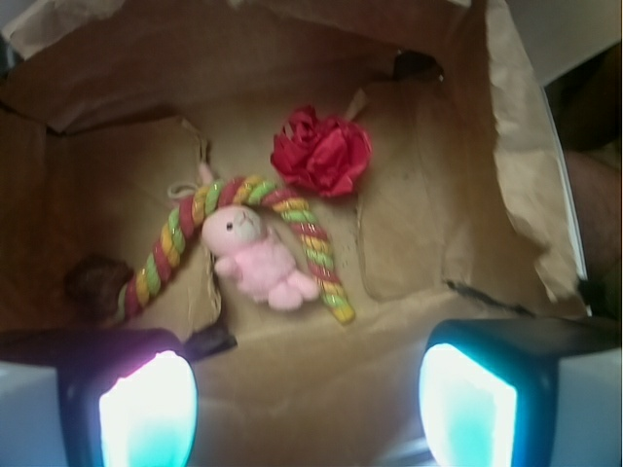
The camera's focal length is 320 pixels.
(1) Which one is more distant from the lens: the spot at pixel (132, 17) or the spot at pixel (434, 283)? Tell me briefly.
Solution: The spot at pixel (434, 283) is more distant.
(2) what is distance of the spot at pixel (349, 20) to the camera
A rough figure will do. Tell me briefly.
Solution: Somewhere near 16 cm.
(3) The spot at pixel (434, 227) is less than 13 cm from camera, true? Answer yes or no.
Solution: No.
